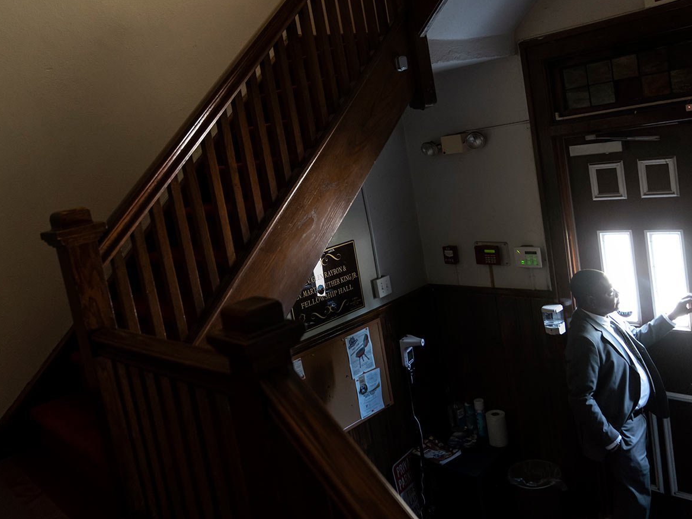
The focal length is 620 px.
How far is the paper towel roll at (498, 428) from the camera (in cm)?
457.4
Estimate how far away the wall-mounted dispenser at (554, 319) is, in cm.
414.5
